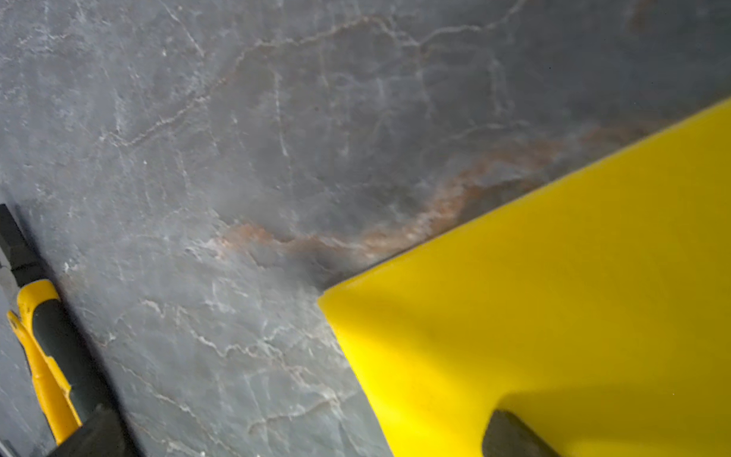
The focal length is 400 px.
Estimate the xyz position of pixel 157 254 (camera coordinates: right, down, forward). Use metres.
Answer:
(-0.083, 0.010, 0.149)

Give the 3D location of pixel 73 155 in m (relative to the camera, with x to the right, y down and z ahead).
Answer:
(-0.133, -0.031, 0.162)

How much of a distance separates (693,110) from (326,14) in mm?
75

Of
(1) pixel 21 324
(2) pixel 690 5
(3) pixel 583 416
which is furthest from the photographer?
(1) pixel 21 324

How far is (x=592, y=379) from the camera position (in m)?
0.09

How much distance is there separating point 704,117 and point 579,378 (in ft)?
0.17

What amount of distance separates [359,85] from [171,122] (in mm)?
73

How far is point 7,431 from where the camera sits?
0.28 meters

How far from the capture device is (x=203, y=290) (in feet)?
0.47

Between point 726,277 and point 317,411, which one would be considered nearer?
point 726,277

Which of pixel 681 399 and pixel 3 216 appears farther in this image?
pixel 3 216

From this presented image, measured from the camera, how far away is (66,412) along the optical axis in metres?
0.19

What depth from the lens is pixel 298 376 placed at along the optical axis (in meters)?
0.13

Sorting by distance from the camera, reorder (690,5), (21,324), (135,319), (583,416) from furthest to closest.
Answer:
1. (21,324)
2. (135,319)
3. (583,416)
4. (690,5)

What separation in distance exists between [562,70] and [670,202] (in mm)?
29

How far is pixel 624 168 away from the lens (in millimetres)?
81

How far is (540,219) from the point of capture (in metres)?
0.09

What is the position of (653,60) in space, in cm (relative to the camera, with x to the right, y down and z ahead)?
(4.8, -2.7, 7.7)

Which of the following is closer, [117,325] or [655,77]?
[655,77]

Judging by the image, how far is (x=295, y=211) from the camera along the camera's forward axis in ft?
0.38

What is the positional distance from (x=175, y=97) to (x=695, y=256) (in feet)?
0.45

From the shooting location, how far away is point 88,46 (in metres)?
0.14

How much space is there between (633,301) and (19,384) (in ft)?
1.15
